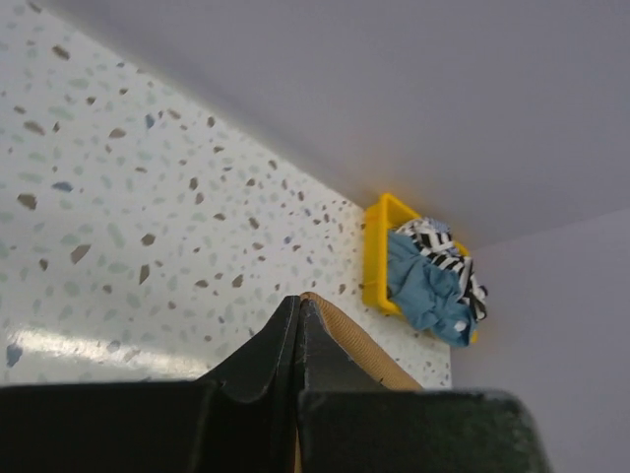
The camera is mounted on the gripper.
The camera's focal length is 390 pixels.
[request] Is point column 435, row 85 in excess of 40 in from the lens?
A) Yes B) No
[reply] B
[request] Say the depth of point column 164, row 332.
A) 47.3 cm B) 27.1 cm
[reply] A
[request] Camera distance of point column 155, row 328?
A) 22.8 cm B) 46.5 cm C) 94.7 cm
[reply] B
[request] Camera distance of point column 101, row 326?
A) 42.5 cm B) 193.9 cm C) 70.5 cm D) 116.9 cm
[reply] A
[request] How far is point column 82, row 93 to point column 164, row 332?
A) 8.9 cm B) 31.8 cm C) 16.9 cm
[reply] B
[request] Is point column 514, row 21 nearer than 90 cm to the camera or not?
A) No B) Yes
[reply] B
